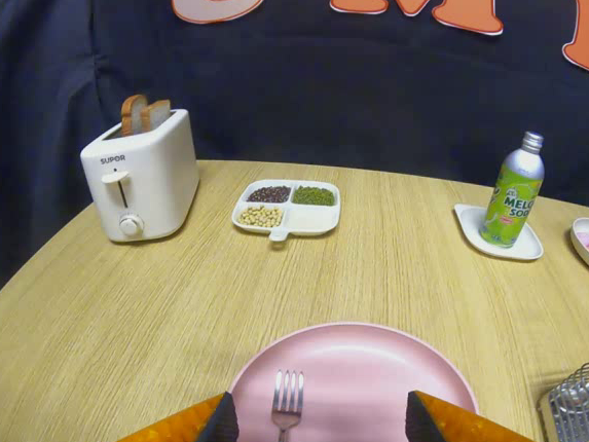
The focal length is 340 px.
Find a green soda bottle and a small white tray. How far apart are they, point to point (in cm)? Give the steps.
Green soda bottle: at (517, 186), depth ≈ 38.0 cm
Small white tray: at (307, 219), depth ≈ 46.4 cm
Gap across the image ≈ 28.1 cm
Depth gap = 46.4 - 38.0 = 8.4 cm
Total distance = sqrt(gap across the image^2 + depth gap^2) = sqrt(28.1^2 + 8.4^2) = 29.3 cm
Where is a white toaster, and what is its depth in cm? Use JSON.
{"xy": [143, 173], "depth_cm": 35.8}
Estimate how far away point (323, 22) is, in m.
0.51
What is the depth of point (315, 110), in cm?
66.7
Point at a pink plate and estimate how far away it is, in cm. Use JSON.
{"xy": [367, 363], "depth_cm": 29.0}
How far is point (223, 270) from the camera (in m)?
0.39
